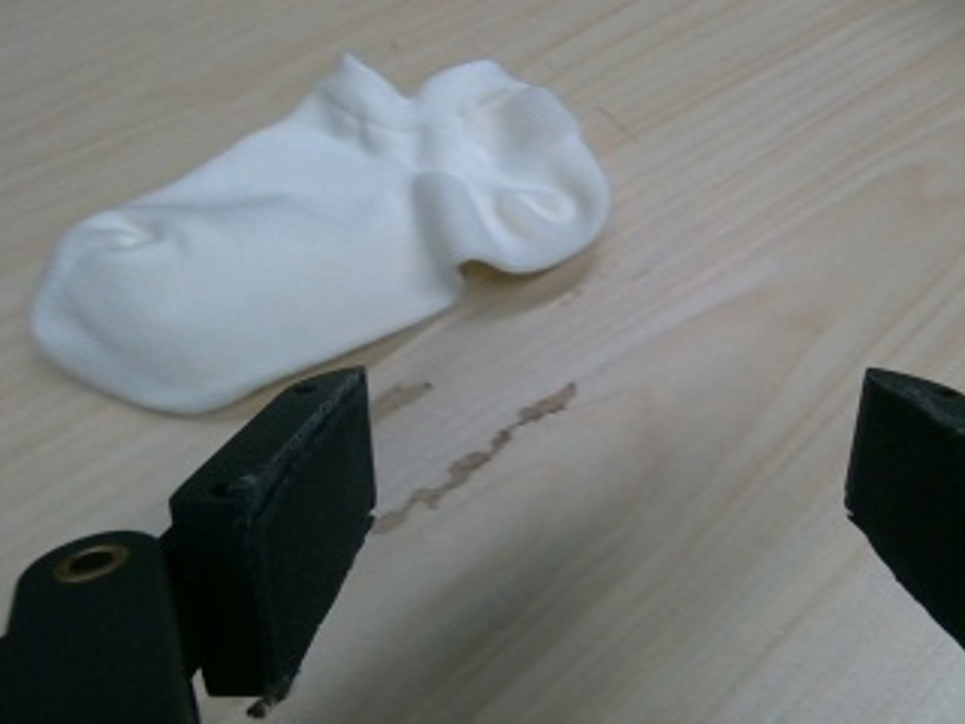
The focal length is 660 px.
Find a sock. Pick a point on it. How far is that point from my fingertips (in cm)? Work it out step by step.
Where the fingertips would meet: pixel (614, 399), depth ≈ 11.2 cm
Sock: pixel (324, 227), depth ≈ 16.7 cm
Forward = object depth - fingertip depth = 16.7 - 11.2 = 5.5 cm
Right of the fingertips ≈ -6.9 cm
Down from the fingertips ≈ -4.1 cm
Distance = √(forward² + right² + down²) = √(5.5² + (-6.9)² + (-4.1)²) = 9.7 cm
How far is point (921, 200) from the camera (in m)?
0.200
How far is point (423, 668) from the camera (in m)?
0.134
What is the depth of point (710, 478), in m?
0.157
